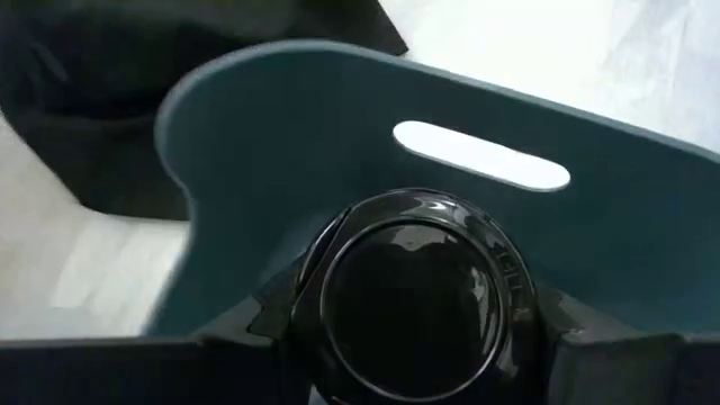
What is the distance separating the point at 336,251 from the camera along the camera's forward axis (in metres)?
0.071

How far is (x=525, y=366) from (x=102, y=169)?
0.230 m

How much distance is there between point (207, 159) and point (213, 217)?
2.7 centimetres

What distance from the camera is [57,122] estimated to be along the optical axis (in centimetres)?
19.8

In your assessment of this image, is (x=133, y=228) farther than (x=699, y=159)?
Yes

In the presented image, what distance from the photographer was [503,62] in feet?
0.812

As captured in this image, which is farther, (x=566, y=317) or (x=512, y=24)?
(x=512, y=24)

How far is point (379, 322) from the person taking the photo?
67 mm

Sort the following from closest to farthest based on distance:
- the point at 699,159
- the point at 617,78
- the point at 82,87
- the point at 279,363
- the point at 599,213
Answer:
1. the point at 279,363
2. the point at 699,159
3. the point at 599,213
4. the point at 82,87
5. the point at 617,78

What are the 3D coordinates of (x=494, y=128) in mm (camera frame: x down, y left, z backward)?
(-24, -41, -114)

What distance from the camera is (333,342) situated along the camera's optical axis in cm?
6.6

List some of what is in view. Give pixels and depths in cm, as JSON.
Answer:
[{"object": "black-topped jar", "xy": [411, 297], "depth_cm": 6.8}]

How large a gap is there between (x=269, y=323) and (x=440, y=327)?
1.21 inches

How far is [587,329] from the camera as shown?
61 mm

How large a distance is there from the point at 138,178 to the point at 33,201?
7.4cm

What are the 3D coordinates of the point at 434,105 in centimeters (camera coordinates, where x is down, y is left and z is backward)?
(-3.1, -2.3, -11.3)

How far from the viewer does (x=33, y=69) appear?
19.3 centimetres

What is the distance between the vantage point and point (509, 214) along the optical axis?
0.149 metres
